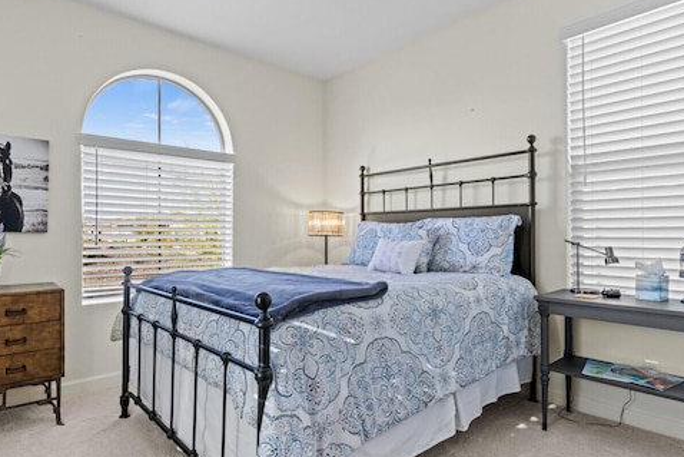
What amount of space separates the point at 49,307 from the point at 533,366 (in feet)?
10.2

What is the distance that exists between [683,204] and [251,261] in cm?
318

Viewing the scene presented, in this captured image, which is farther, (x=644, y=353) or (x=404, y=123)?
(x=404, y=123)

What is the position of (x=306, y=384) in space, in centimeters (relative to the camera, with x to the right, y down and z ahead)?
(-12, 54, 151)

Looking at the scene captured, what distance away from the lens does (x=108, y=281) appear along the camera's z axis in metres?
3.30

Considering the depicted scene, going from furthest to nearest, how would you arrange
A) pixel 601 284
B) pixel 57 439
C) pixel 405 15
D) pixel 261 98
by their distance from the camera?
1. pixel 261 98
2. pixel 405 15
3. pixel 601 284
4. pixel 57 439

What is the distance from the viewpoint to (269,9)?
11.0ft

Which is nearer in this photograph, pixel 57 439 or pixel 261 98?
pixel 57 439

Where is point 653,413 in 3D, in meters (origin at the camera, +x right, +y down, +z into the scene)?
(1.81, 1.08, 2.70)

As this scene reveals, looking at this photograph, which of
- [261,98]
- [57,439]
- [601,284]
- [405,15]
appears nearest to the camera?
[57,439]

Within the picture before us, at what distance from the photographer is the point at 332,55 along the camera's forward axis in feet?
13.9

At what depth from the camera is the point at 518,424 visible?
2732 mm

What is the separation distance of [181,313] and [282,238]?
7.59ft

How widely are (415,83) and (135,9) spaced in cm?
233

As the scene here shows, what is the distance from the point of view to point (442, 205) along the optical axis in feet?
12.4

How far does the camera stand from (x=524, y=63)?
3309 mm

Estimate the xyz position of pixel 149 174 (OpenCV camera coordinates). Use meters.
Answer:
(-1.57, -0.44, 3.53)

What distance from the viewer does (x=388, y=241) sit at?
3280 millimetres

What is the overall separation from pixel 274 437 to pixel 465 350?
4.19 ft

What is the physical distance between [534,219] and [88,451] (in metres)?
3.09

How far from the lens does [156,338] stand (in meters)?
2.38

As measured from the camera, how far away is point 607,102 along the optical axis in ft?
9.68

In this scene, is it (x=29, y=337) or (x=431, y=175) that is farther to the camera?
(x=431, y=175)
